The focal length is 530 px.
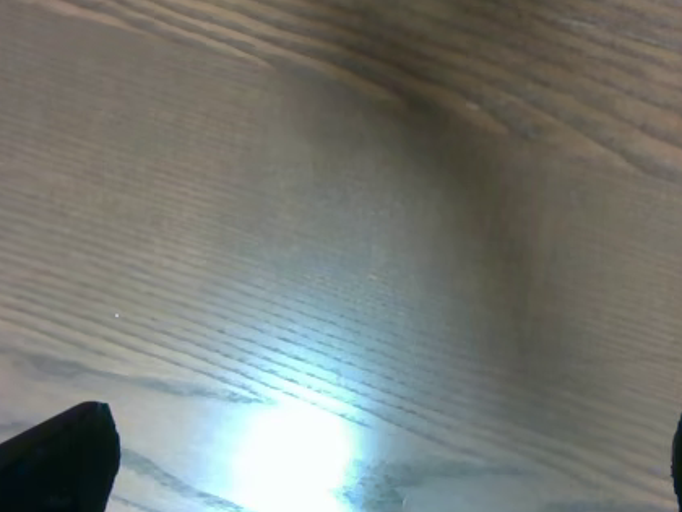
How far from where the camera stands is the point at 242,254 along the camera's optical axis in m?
0.30

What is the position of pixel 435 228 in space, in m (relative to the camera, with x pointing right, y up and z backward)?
(0.054, 0.016, -0.295)

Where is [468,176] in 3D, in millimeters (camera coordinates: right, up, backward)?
(72, 45, -292)

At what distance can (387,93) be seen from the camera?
0.958 ft

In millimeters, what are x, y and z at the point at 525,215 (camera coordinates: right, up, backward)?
(104, 23, -292)

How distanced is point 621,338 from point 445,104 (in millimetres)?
166

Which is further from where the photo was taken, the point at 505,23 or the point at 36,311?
the point at 36,311

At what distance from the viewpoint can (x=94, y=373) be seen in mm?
309

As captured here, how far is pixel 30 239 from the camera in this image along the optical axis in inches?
12.05

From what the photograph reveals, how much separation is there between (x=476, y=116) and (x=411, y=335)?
0.422 ft

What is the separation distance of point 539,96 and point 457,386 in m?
0.17

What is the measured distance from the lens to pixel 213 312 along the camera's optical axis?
30.4 centimetres

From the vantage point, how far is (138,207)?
302mm

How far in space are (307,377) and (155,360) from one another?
8.8cm

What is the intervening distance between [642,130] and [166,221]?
273 mm

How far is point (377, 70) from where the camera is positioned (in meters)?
0.29

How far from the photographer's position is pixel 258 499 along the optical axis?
1.013 feet

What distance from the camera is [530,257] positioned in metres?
0.29

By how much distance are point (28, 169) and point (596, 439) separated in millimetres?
359
